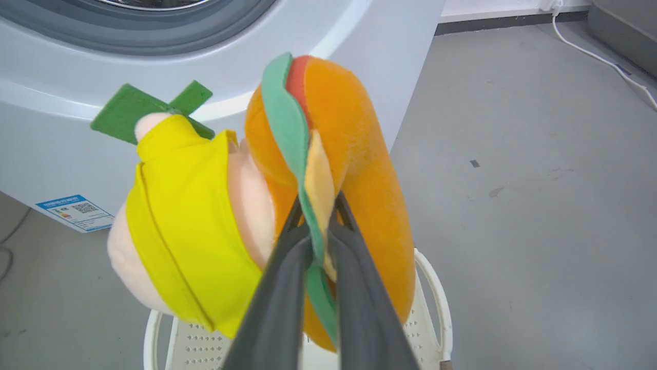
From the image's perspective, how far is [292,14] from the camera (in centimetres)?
26.9

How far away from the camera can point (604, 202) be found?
1.709 ft

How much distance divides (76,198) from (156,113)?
0.38m

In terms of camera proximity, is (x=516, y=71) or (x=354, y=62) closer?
(x=354, y=62)

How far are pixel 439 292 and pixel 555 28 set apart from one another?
1.25 metres

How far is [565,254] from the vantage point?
0.46 m

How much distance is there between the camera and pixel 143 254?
0.11 m

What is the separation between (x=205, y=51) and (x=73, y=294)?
486 millimetres

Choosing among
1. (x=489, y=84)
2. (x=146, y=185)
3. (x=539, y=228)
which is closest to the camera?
(x=146, y=185)

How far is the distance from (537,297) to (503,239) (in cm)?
10.9

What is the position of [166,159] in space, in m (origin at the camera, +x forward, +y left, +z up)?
(0.124, 0.079, 0.010)

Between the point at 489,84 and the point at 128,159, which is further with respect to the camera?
the point at 489,84

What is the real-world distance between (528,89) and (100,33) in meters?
0.99

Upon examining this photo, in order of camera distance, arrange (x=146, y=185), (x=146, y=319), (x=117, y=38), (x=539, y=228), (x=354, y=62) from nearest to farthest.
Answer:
(x=146, y=185) → (x=117, y=38) → (x=354, y=62) → (x=146, y=319) → (x=539, y=228)

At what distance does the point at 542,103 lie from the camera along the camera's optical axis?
703 mm

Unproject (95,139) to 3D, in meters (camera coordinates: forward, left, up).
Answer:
(0.301, 0.284, 0.050)

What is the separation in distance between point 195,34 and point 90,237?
0.47 metres

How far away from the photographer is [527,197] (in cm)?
53.2

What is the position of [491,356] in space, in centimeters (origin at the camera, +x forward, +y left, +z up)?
(37.5, -25.9, -27.6)

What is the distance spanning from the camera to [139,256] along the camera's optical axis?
0.11 meters

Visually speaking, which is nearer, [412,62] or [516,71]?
[412,62]

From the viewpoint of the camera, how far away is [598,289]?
0.42m

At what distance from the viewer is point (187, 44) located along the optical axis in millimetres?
265
